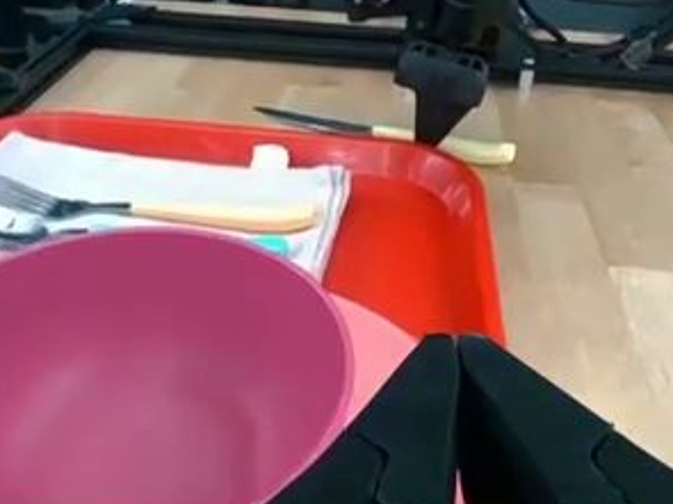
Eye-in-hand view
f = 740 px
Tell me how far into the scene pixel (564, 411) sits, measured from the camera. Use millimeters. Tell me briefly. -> About 78 mm from the camera.
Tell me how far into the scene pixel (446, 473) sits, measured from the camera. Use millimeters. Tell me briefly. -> About 66 mm from the camera.
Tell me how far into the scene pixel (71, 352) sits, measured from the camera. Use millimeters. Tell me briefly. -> About 293 mm from the camera.
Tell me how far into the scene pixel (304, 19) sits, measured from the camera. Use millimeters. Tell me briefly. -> About 824 mm from the camera.
